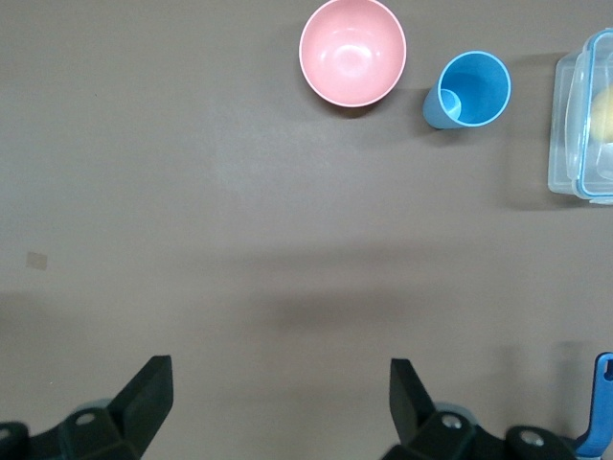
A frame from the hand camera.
**distance camera the spot at 24,288
No need to be exact.**
roughly 56 cm

**dist the spot at 430,367 to the spot at 215,188? No need to be exact.**
roughly 42 cm

**Say how far the spot at 274,268 is from the spot at 355,417. No need to be exact.**
roughly 27 cm

**Which one is closer to the lens, the spot at 274,268 or the spot at 85,438, in this image?**
the spot at 85,438

**How far from the camera would you say the spot at 215,188 is? No need to be exact.**
roughly 54 cm

